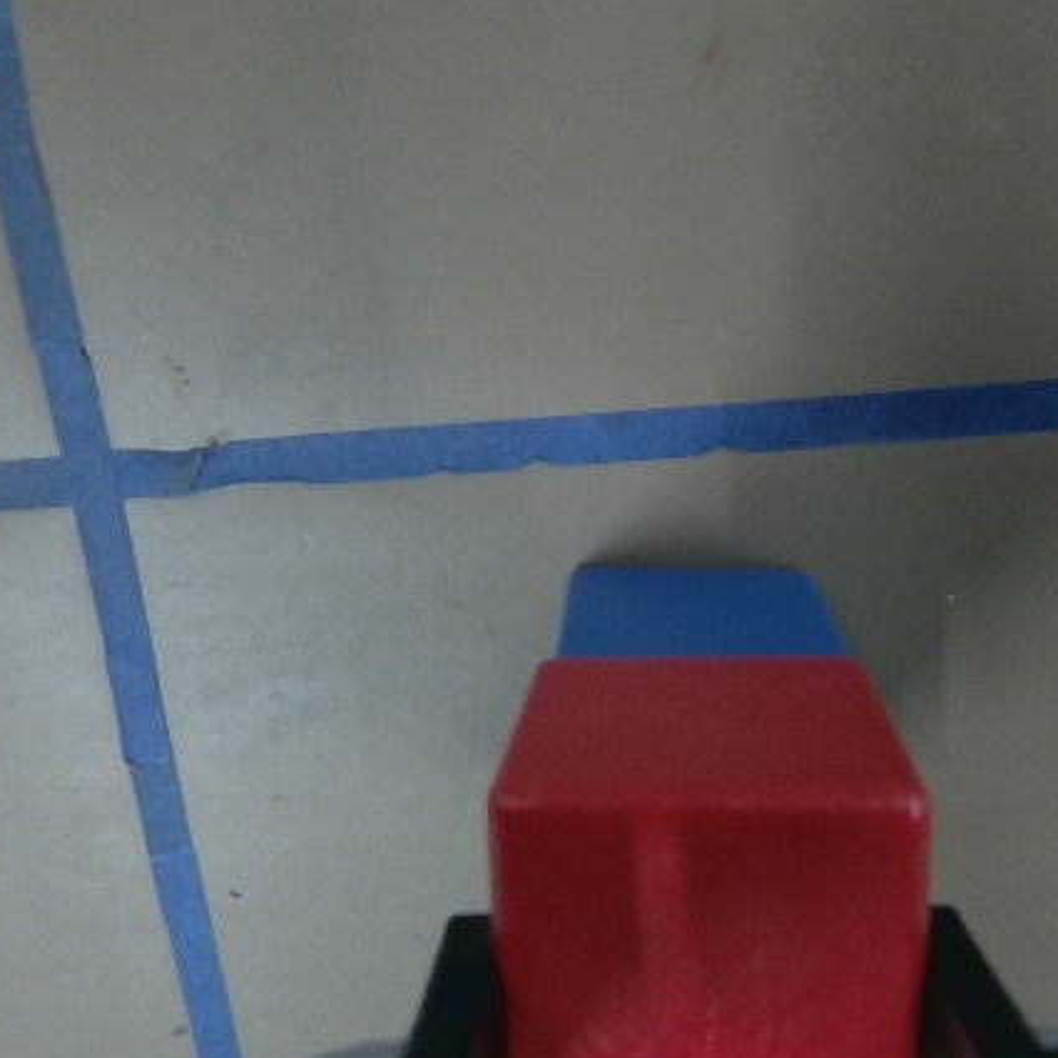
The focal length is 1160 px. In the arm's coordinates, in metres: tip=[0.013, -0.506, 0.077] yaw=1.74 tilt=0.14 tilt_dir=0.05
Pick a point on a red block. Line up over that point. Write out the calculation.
Red block: at (708, 904)
Going straight down, the gripper lands at: (697, 971)
Gap right in the picture ≈ 0.000 m
Gap up in the picture ≈ 0.020 m
Picture right, in the arm's axes = (cos(yaw), sin(yaw)) = (cos(1.74), sin(1.74)) = (-0.168, 0.986)
Picture up, in the arm's axes = (-sin(yaw), cos(yaw)) = (-0.986, -0.168)
Move = gap right × picture right + gap up × picture up = 0.000 × (-0.168, 0.986) + 0.020 × (-0.986, -0.168) = (-0.020, -0.003) m
Goal = tip + move = (0.013, -0.506) + (-0.020, -0.003) = (-0.007, -0.509) m
Length of the move = √((-0.020)² + (-0.003)²) = 0.02022 m
Lined up already (within 0.02 m)? 0.02022 ≥ 0.02, so no
